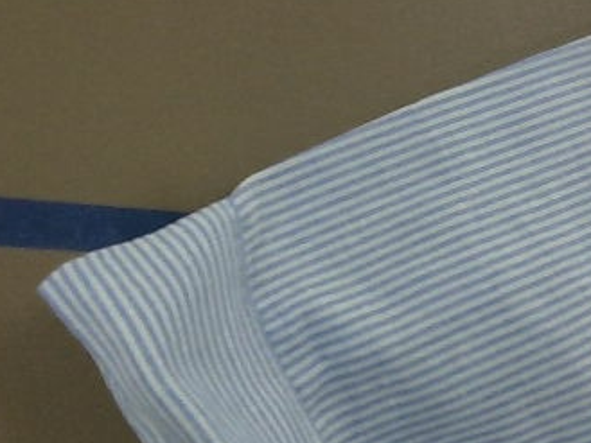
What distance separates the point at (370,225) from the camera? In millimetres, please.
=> ~186 millimetres
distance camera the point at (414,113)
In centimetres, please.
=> ~19.2 centimetres
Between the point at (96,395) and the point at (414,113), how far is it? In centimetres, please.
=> ~9.3 centimetres
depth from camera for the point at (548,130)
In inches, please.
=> ~7.9 inches
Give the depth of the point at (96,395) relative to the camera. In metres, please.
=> ~0.172 metres
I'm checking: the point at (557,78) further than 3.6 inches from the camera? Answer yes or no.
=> yes
